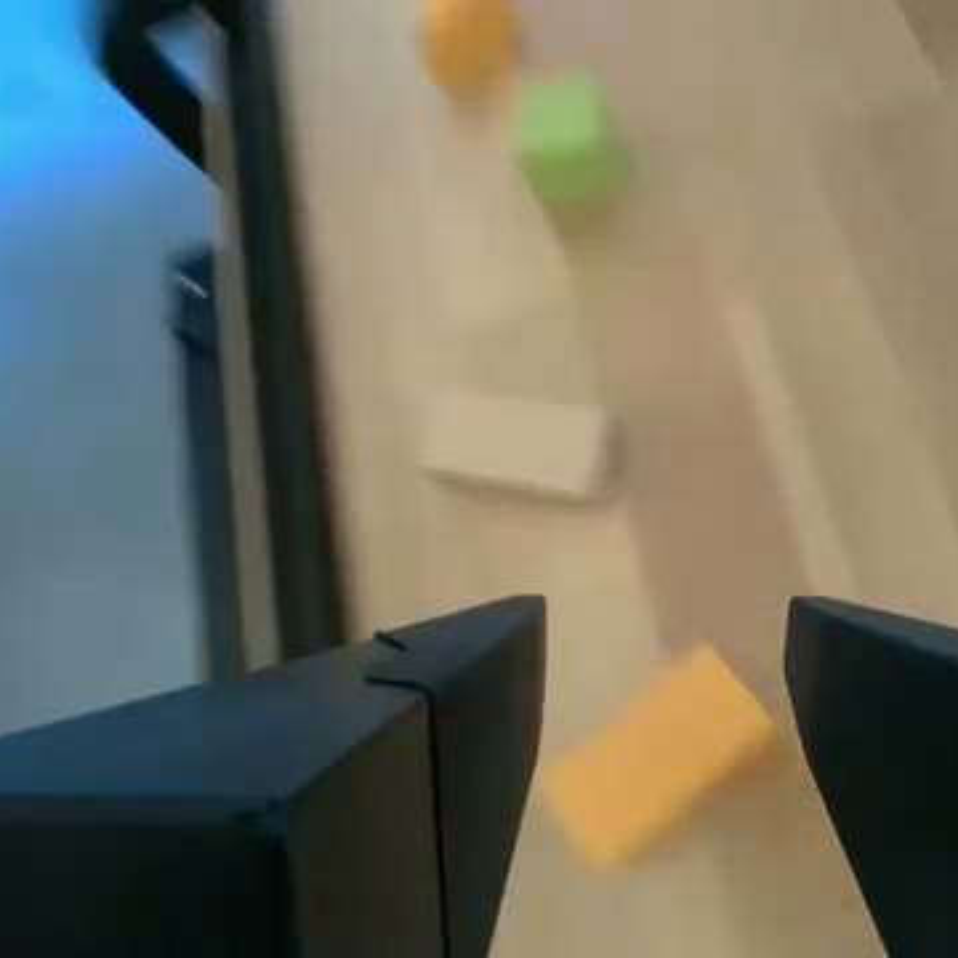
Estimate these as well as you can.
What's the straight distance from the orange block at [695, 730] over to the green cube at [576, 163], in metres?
About 0.196 metres.

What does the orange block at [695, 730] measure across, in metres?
About 0.029 metres.

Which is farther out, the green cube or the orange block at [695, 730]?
The green cube.

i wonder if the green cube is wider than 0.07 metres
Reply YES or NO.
NO.

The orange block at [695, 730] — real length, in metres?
About 0.062 metres.

